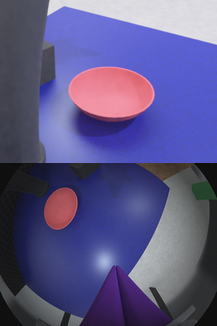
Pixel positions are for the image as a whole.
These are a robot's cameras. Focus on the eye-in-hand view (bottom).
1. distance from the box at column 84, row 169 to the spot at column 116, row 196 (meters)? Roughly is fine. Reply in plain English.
The direct distance between the box at column 84, row 169 and the spot at column 116, row 196 works out to 0.16 m.
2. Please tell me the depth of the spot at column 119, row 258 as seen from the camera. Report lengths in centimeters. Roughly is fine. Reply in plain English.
In this image, the depth of the spot at column 119, row 258 is roughly 30 cm.
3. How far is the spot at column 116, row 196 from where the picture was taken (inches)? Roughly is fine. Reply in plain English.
The spot at column 116, row 196 has a depth from the camera of 9 in.
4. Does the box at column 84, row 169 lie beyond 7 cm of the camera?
Yes.
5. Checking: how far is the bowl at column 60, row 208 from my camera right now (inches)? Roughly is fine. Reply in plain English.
The bowl at column 60, row 208 has a depth from the camera of 9 in.
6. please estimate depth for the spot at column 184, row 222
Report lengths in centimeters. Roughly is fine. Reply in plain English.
Looking through the camera, the spot at column 184, row 222 is about 102 cm away.
